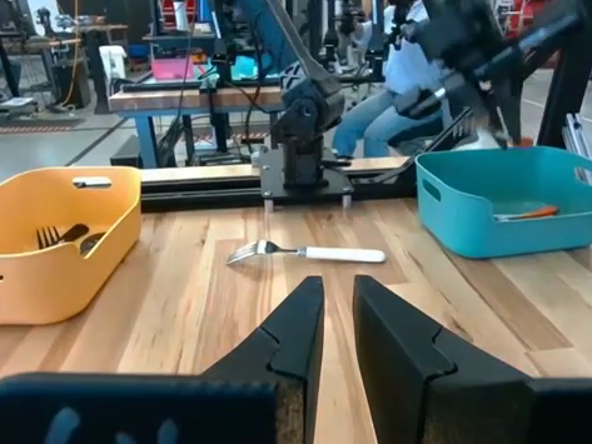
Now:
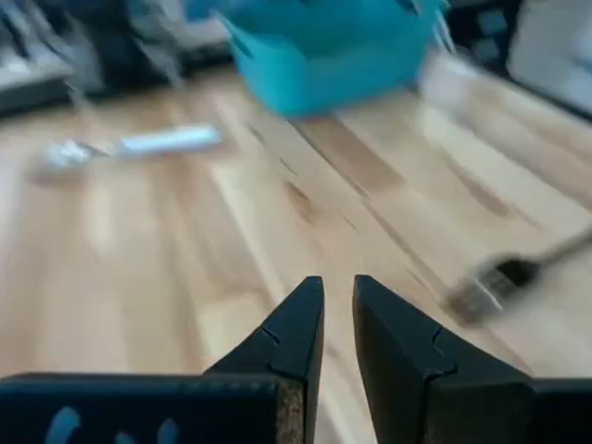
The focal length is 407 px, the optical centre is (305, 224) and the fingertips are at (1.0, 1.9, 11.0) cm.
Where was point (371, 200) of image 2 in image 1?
[532, 351]
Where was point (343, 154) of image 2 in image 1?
[501, 298]
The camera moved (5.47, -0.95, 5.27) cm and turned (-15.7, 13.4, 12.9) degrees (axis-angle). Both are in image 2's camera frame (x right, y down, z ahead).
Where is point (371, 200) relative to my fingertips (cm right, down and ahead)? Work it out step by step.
Same point in image 1: (532, 351)
Lens distortion: small
Without the rotation = (532, 351) rotated by (15.7, -13.4, -12.9) degrees = (423, 193)
Parallax in x = 423 - 371 = 52 px
Pixels from centre = 423 - 305 = 118 px
Depth = (focal length · move right - pixels from centre · move ahead) / parallax = (407 · 5.47 - 118 · 5.27) / 52 = (2226.29 - 621.86) / 52 = 1604.43 / 52 = 30.9 cm
Right of the camera = (x - centre x) · depth / focal length = (371 - 305) · 30.9 / 407 = 5.0 cm
Down from the camera = (y - centre y) · depth / focal length = (200 - 224) · 30.9 / 407 = -1.8 cm
Offset = (right, down, depth) - fingertips = (5.0, -1.8, 30.9) - (1.0, 1.9, 11.0) = (4.0, -3.7, 19.9) cm
Between the fingers? no
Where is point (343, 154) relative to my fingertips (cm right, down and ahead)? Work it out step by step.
Same point in image 1: (501, 298)
Lens distortion: small
Without the rotation = (501, 298) rotated by (15.7, -13.4, -12.9) degrees = (393, 153)
Parallax in x = 393 - 343 = 50 px
Pixels from centre = 393 - 305 = 88 px
Depth = (focal length · move right - pixels from centre · move ahead) / parallax = (407 · 5.47 - 88 · 5.27) / 50 = (2226.29 - 463.76) / 50 = 1762.53 / 50 = 35.3 cm
Right of the camera = (x - centre x) · depth / focal length = (343 - 305) · 35.3 / 407 = 3.3 cm
Down from the camera = (y - centre y) · depth / focal length = (154 - 224) · 35.3 / 407 = -6.1 cm
Offset = (right, down, depth) - fingertips = (3.3, -6.1, 35.3) - (1.0, 1.9, 11.0) = (2.3, -8.0, 24.3) cm
Between the fingers? no
